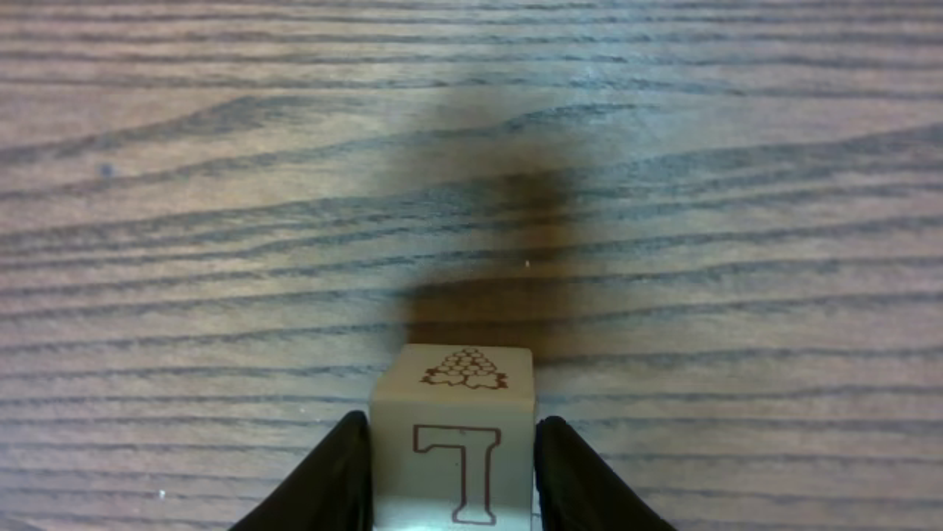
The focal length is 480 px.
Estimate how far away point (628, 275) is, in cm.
10.9
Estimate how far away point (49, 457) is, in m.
0.134
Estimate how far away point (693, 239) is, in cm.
10.6
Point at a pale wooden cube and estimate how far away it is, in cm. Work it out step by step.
Location: (453, 400)
Endpoints: (372, 438), (534, 438)
Span in the image = 534 − 372 = 162 px
True span ≈ 2.9 cm
Distance = focal length × true span / span in the image = 480 × 2.9 / 162 = 8.6 cm
